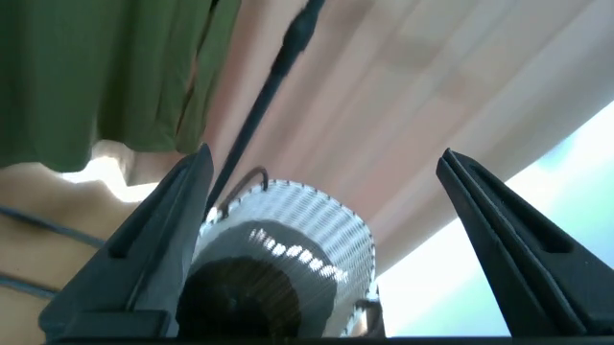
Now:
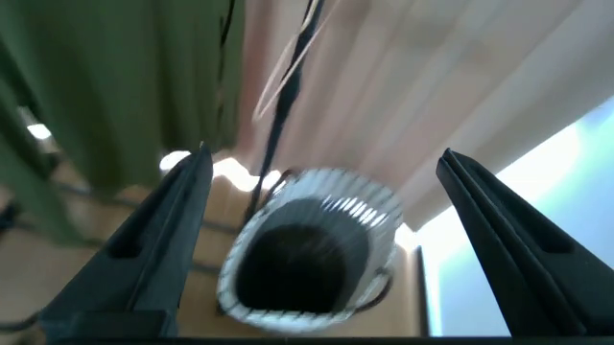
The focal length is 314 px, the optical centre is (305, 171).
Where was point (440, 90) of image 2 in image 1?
[418, 116]
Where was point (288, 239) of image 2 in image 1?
[233, 276]
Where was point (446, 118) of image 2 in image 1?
[418, 149]
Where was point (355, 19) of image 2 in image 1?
[351, 19]
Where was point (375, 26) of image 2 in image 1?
[370, 31]
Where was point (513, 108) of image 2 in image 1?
[480, 145]
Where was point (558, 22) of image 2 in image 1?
[528, 60]
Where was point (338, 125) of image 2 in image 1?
[307, 144]
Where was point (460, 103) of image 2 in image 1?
[433, 134]
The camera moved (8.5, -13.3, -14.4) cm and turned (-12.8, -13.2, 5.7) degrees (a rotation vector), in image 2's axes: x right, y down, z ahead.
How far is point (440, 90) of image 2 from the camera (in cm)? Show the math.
Match in image 1: (418, 116)
Lens distortion: small
Corrected for the turn = (418, 116) rotated by (12.8, 13.2, -5.7) degrees = (511, 9)
Shift in y = 9 - 90 = -81 px
Pixels from centre = 9 - 171 = -162 px
Depth = (focal length * move down - pixels from centre * move ahead) / shift = (314 * (-13.3) - (-162) * (-14.4)) / (-81) = (-4176.2 - 2332.8) / (-81) = -6509 / (-81) = 80.4 cm
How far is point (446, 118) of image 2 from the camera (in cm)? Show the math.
Match in image 1: (418, 149)
Lens distortion: small
Corrected for the turn = (418, 149) rotated by (12.8, 13.2, -5.7) degrees = (510, 51)
Shift in y = 51 - 118 = -67 px
Pixels from centre = 51 - 171 = -120 px
Depth = (focal length * move down - pixels from centre * move ahead) / shift = (314 * (-13.3) - (-120) * (-14.4)) / (-67) = (-4176.2 - 1728) / (-67) = -5904.2 / (-67) = 88.1 cm
